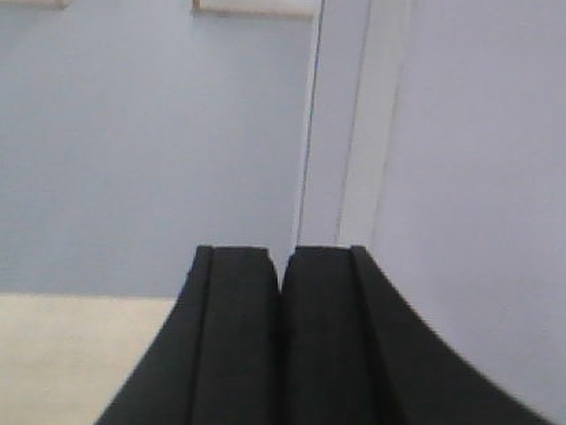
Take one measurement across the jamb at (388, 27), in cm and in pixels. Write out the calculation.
True size ≈ 2.8 cm
Opposite edges: (368, 24), (406, 30)
Size in the image = √((406 − 368)² + (30 − 24)²) = 38 px
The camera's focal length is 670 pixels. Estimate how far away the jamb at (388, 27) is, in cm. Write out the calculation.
Distance from the camera = focal length × true size ÷ size in the image = 670 × 2.8 ÷ 38 = 49.4 cm
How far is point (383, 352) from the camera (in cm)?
8.2
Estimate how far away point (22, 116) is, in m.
2.043
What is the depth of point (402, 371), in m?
0.079
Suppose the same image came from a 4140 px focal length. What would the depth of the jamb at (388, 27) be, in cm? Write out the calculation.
Distance from the camera = focal length × true size ÷ size in the image = 4140 × 2.8 ÷ 38 = 305.1 cm
